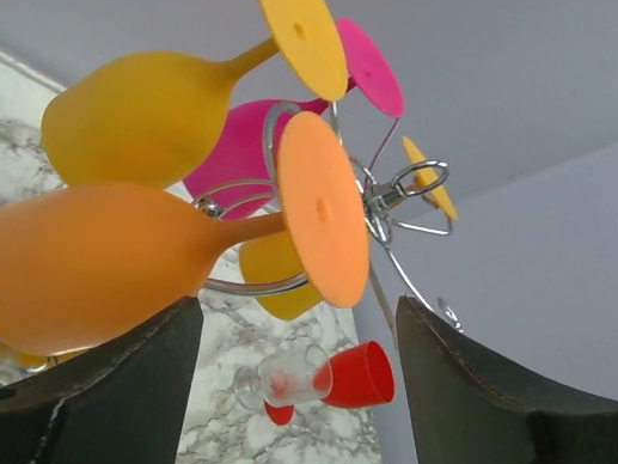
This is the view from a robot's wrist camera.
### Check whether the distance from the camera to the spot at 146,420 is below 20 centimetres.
Yes

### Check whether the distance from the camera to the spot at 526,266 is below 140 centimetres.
Yes

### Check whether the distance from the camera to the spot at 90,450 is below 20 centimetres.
Yes

